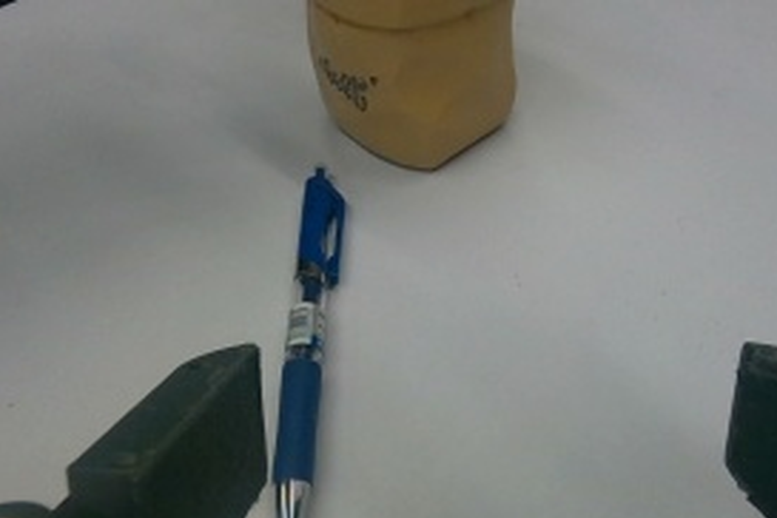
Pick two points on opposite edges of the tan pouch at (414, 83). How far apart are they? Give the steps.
Real span: about 7.4 cm
Edge pixels: (320, 83), (513, 83)
Apparent span = 513 - 320 = 193 px
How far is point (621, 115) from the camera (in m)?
0.254
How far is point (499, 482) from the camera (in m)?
0.166
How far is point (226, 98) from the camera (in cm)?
29.1
